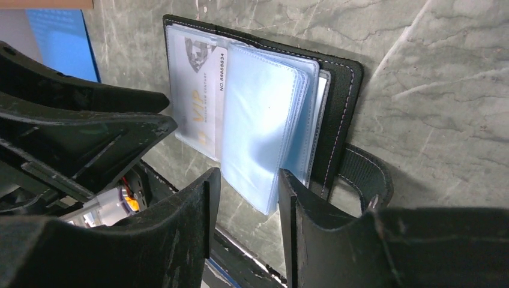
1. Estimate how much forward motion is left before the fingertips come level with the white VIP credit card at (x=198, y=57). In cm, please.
7.6 cm more.
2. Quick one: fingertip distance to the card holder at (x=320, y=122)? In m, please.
About 0.050 m from the card holder at (x=320, y=122).
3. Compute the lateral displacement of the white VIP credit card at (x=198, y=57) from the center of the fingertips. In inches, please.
Should be 1.4 in to the left.
